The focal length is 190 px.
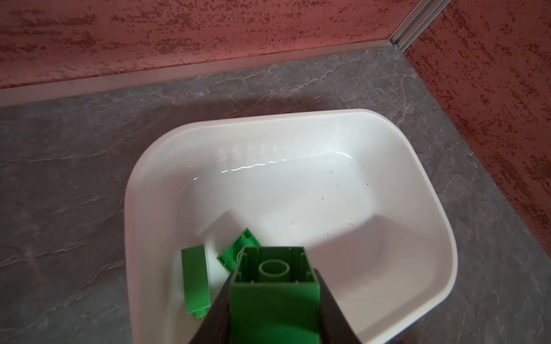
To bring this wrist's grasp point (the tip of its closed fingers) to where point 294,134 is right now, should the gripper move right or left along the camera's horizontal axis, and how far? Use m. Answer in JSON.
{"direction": "right", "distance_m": 0.021}

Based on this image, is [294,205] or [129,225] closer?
[129,225]

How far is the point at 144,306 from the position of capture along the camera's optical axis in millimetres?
97

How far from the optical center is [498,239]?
0.28m

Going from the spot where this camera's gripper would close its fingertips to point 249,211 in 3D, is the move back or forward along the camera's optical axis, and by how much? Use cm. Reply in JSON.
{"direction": "forward", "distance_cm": 9.5}

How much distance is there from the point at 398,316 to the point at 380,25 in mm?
450

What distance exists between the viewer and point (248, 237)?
159mm

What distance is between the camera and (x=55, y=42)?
0.17 m

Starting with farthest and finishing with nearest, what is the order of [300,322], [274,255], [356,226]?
[356,226] > [274,255] > [300,322]

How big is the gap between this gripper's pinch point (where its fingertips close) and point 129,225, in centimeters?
8.2

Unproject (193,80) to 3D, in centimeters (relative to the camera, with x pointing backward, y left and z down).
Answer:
(-22.7, 9.4, -9.8)

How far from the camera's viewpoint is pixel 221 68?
0.25 metres

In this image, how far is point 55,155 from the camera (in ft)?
0.54

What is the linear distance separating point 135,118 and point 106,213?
0.09m

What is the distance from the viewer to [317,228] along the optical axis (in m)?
0.20

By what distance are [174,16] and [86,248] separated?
214mm

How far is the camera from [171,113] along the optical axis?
0.674 feet

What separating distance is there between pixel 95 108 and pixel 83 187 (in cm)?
7.3

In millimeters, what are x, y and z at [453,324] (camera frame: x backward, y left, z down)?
(-217, -202, 162)

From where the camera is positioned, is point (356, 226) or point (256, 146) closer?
point (256, 146)

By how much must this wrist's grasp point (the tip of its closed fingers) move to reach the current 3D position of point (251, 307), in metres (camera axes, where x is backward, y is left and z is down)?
(0.025, 0.007, -0.005)

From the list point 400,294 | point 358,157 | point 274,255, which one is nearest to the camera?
point 274,255

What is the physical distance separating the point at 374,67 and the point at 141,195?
1.276 ft

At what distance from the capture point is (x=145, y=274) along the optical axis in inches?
4.12

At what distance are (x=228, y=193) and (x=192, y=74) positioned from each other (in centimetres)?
14.8

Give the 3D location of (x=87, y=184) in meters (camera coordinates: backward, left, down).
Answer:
(-0.163, 0.157, 0.011)
